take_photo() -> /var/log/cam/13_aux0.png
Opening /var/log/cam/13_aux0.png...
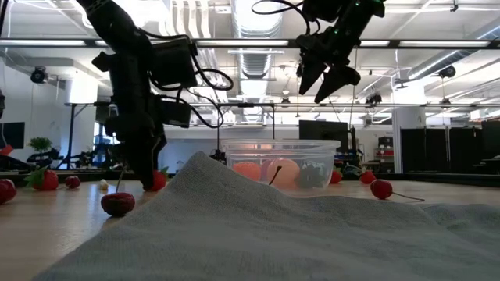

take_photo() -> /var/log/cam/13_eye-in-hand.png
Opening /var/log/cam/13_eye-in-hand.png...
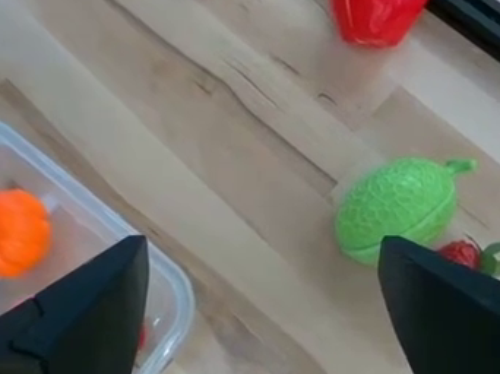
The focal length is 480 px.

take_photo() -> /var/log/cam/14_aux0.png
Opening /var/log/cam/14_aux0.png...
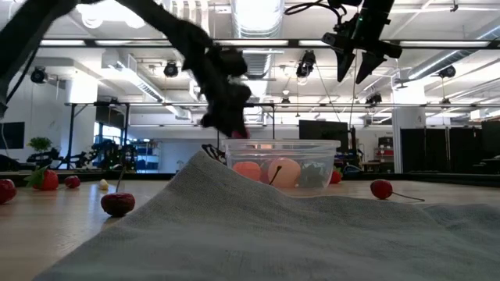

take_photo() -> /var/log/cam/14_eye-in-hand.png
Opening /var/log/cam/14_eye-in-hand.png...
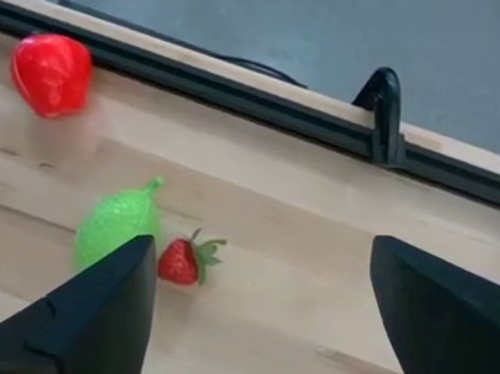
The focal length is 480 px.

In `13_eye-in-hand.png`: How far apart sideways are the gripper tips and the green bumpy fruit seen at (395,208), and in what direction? 7.4 centimetres to the right
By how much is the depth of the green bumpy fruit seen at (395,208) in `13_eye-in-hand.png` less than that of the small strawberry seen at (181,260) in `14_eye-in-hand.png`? 7.0 centimetres
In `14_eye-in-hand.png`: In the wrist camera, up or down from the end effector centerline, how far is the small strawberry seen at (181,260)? 10.9 centimetres down
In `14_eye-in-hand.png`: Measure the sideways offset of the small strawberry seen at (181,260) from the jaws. 4.4 centimetres to the left
